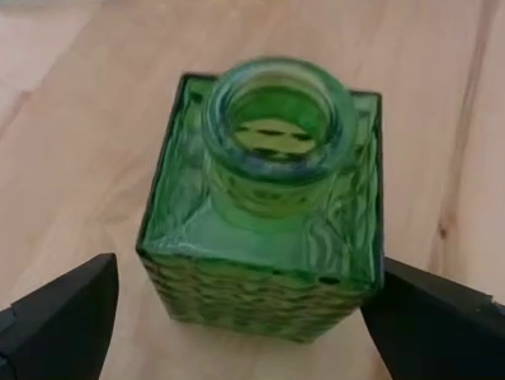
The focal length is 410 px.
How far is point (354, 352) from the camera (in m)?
0.143
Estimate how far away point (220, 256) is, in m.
0.086
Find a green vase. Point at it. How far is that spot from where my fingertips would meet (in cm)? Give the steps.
Where the fingertips would meet: pixel (233, 274), depth ≈ 11.0 cm
Green vase: pixel (260, 248), depth ≈ 8.6 cm
Ahead = object depth − fingertip depth = 8.6 − 11.0 = -2.4 cm
Right of the fingertips ≈ 0.4 cm
Down from the fingertips ≈ -0.9 cm
Total distance = √(ahead² + right² + down²) = √((-2.4)² + 0.4² + (-0.9)²) = 2.6 cm
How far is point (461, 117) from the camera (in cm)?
18.7
